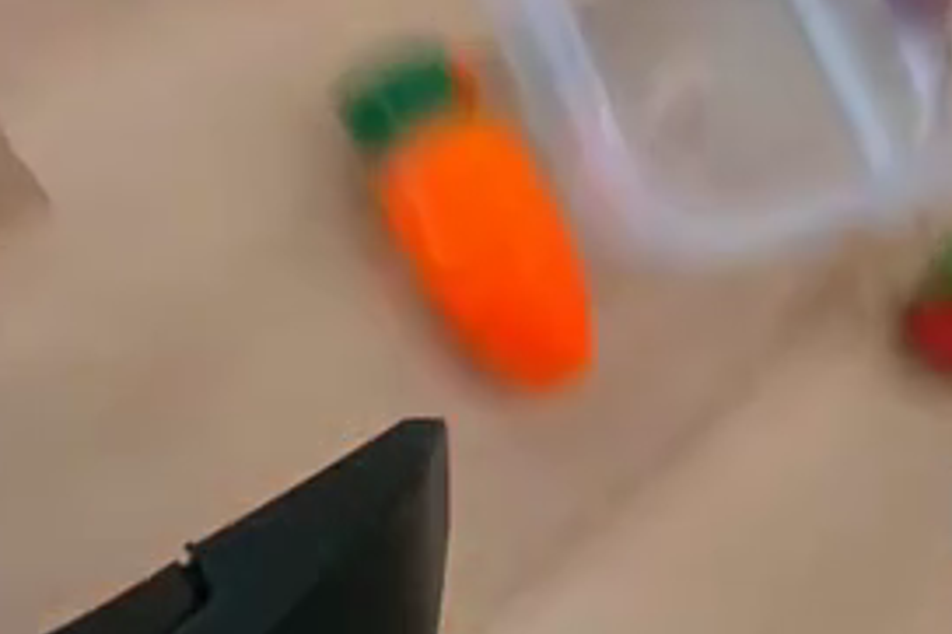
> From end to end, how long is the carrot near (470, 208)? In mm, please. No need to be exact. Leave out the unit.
106
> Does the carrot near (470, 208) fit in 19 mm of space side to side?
No.
